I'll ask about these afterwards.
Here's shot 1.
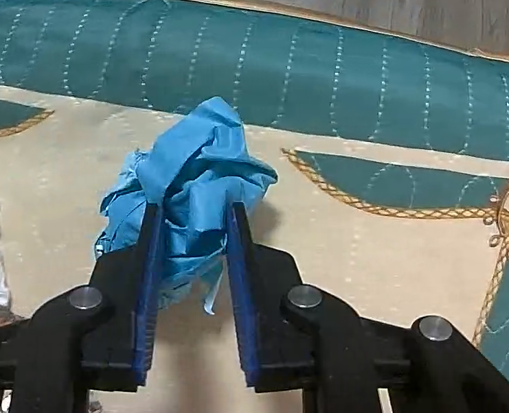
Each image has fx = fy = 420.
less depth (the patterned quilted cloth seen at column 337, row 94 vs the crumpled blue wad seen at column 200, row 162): the crumpled blue wad
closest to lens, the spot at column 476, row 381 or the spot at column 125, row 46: the spot at column 476, row 381
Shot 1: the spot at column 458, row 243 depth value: 154 millimeters
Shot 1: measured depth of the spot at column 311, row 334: 76 millimeters
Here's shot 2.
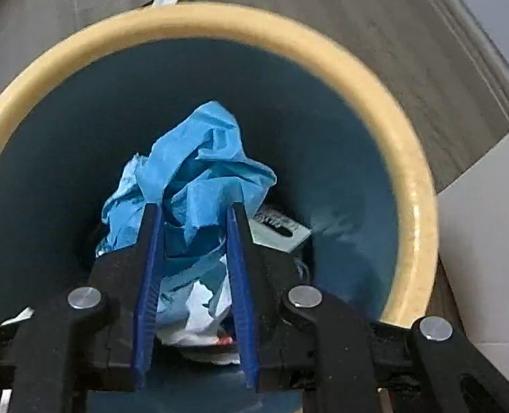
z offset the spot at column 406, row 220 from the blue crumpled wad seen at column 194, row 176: 80 millimeters
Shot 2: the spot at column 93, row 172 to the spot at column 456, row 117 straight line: 437 millimeters
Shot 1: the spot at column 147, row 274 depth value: 86 millimeters
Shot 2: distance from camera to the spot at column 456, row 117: 494 millimeters
